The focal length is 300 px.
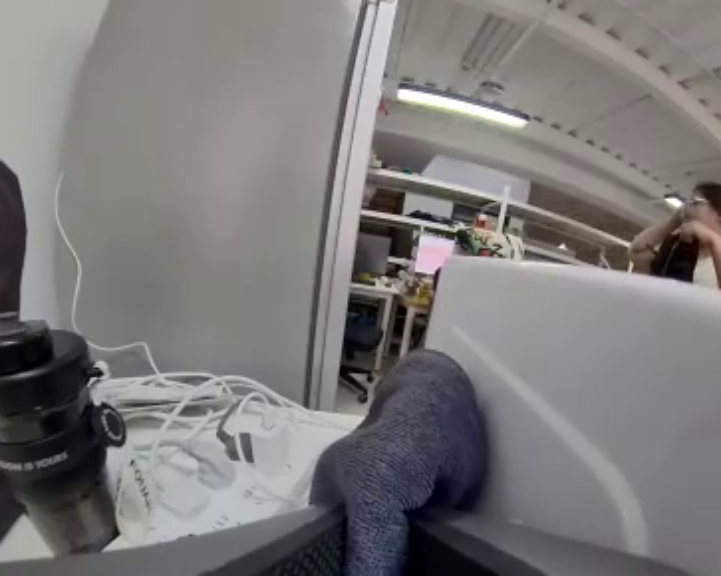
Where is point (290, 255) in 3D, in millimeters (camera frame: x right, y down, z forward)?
(-120, -58, 518)

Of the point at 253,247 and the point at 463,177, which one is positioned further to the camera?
the point at 463,177

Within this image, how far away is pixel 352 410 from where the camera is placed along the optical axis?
1989 millimetres

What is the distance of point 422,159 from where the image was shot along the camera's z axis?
3.92 meters

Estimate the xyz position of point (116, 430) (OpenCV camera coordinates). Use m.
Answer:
(-0.171, 0.090, 0.159)

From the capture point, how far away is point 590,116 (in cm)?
251.2

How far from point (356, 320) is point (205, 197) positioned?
1.74m

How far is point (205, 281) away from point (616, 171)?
4.55 metres

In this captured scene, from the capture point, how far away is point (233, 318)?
0.52m

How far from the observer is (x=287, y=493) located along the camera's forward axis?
9.18 inches

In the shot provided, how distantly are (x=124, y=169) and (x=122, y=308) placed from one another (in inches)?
9.66

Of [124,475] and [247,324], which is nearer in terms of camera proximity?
[124,475]

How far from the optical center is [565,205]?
11.630ft

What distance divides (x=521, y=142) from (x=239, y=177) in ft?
12.82

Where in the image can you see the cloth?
(402,463)

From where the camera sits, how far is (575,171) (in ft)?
10.82

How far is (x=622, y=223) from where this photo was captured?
3.46 metres

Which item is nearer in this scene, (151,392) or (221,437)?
(221,437)
